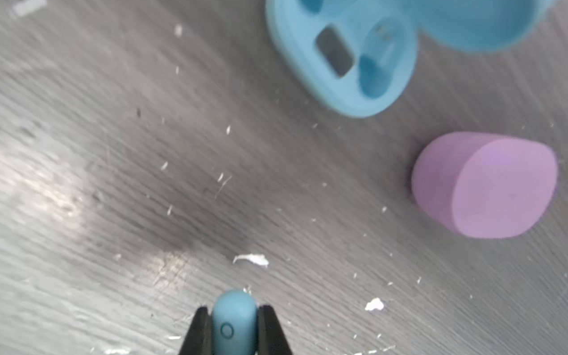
the surface at (241, 53) z-depth	10 cm
straight-line distance the surface at (37, 22) to the pale blue earbud at pixel (234, 331)	10 cm
line length the surface at (241, 53) to the surface at (213, 193)	5 cm
range the surface at (401, 263) to the surface at (261, 35)	12 cm
the surface at (464, 330) or the pale blue earbud at pixel (234, 331) in front	the pale blue earbud at pixel (234, 331)
viewer distance to the surface at (37, 22)	7 cm
estimated depth of the surface at (261, 35)	10 cm
